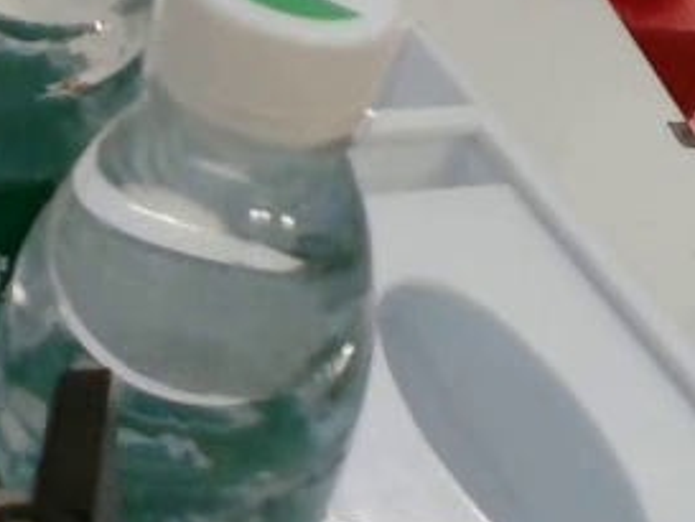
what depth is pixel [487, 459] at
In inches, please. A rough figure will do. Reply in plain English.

The camera is separated from pixel [487, 459] by 13 inches.

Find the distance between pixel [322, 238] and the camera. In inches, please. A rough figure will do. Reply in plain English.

Pixel [322, 238] appears at a camera distance of 9 inches.

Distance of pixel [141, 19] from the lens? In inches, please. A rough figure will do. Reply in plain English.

In camera coordinates, pixel [141, 19] has a depth of 12 inches.

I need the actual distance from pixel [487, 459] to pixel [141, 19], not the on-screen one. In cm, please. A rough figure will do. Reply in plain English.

Pixel [487, 459] and pixel [141, 19] are 12 centimeters apart.

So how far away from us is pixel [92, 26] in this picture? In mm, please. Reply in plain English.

From where the picture was taken, pixel [92, 26] is about 290 millimeters away.

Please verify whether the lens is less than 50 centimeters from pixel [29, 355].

yes

